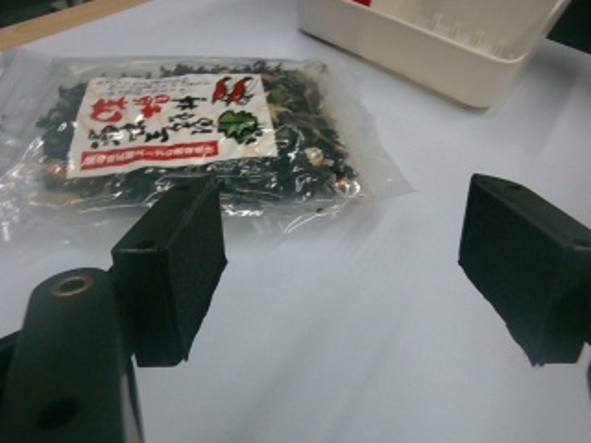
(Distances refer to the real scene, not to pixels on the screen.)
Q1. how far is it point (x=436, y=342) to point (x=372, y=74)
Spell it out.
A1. Two hundred fifty-eight millimetres.

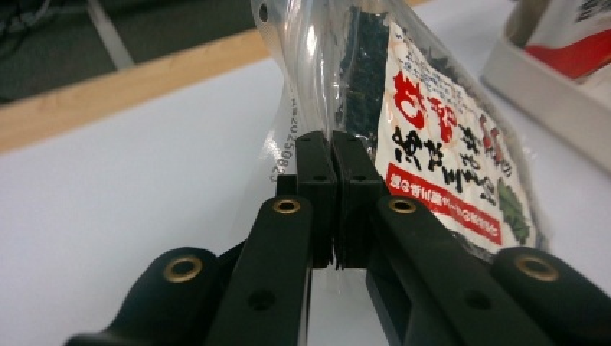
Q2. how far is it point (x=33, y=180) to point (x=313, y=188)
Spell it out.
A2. Two hundred thirty-three millimetres.

